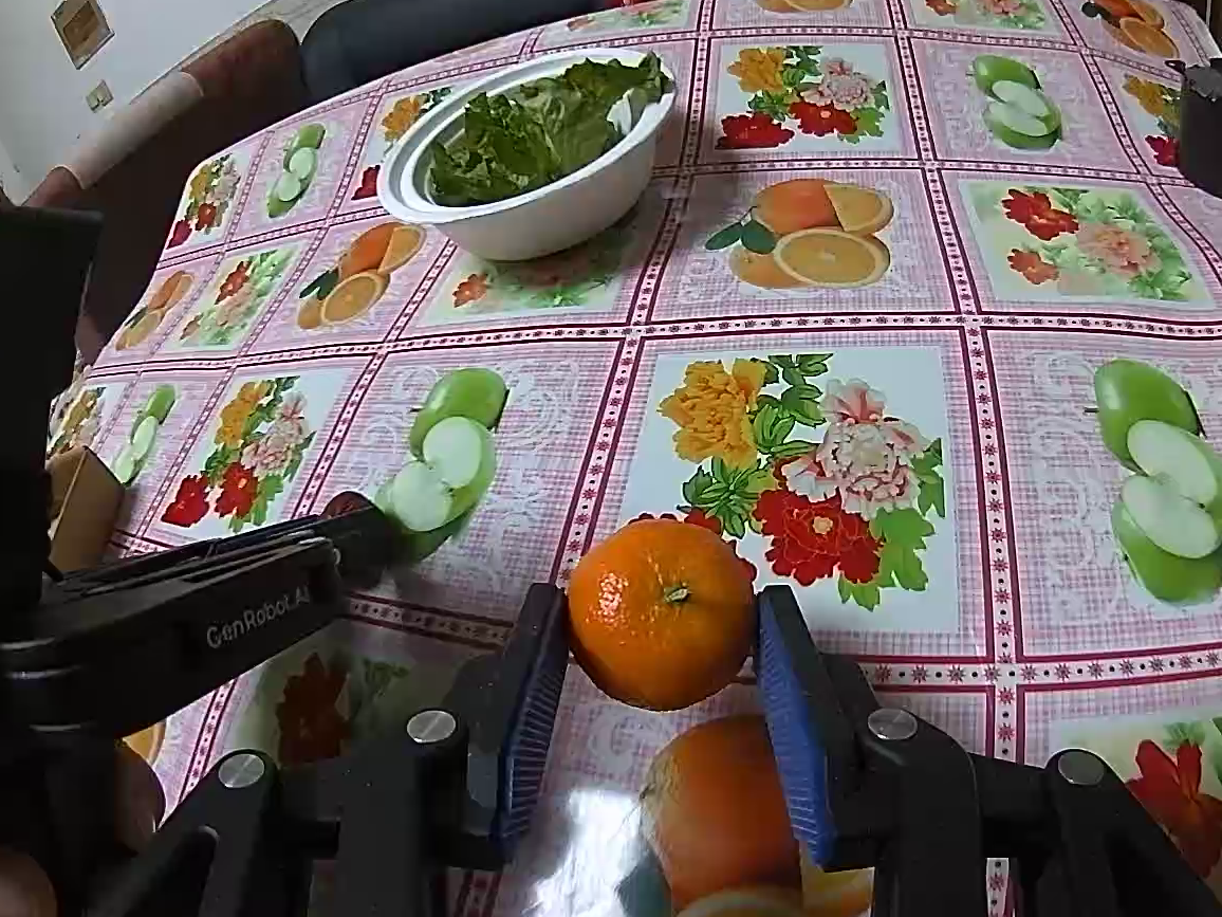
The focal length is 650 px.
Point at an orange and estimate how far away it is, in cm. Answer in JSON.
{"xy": [659, 602], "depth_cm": 11.0}
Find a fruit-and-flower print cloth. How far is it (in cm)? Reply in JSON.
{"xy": [1116, 463], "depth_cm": 16.0}
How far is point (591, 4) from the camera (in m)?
1.120
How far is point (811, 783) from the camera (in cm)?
7.1
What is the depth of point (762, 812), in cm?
13.2
